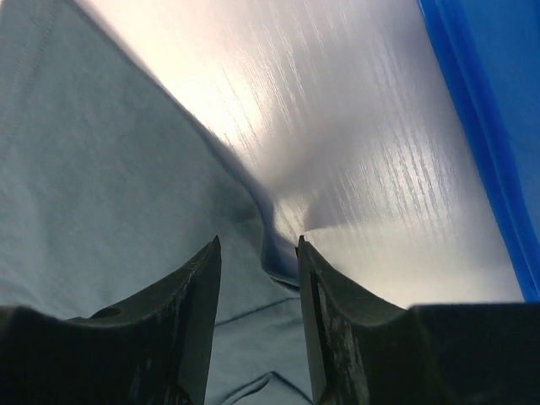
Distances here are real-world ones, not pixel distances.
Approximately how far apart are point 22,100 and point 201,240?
108 mm

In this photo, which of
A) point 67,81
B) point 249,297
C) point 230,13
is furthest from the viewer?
point 249,297

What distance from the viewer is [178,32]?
0.433ft

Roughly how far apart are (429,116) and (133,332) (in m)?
0.127

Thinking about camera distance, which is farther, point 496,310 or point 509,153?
point 509,153

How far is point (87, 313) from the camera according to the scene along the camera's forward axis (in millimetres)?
214

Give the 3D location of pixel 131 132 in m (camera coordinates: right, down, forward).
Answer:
(-0.066, -0.033, 0.154)

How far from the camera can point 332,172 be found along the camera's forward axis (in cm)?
14.7

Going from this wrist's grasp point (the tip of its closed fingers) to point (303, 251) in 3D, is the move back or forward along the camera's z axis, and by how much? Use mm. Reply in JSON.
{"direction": "back", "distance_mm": 20}

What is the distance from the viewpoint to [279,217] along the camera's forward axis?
0.528 feet

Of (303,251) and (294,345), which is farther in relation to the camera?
(294,345)

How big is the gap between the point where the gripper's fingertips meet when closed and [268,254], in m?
0.023

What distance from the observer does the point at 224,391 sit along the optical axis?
22.7cm

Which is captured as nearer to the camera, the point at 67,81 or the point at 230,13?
the point at 230,13

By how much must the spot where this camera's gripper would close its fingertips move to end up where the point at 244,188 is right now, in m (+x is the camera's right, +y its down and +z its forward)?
(-0.007, -0.027, 0.008)

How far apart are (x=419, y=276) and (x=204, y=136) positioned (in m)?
0.123

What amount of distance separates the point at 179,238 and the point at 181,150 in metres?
0.049

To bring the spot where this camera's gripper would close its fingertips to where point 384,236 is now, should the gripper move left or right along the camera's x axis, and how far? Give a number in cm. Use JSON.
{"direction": "right", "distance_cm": 5.9}

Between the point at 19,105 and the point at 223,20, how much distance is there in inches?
4.27

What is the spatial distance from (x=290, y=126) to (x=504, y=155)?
0.086 meters

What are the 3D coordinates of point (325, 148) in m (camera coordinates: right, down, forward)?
(0.023, -0.024, 0.142)

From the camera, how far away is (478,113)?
0.125m

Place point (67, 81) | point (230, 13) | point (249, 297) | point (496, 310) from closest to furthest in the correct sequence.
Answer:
point (496, 310) → point (230, 13) → point (67, 81) → point (249, 297)

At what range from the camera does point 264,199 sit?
15.8cm

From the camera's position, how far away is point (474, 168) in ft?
0.446

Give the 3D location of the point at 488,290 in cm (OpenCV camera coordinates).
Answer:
(10.6, 4.2, 16.0)

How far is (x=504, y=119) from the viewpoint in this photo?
0.124 meters
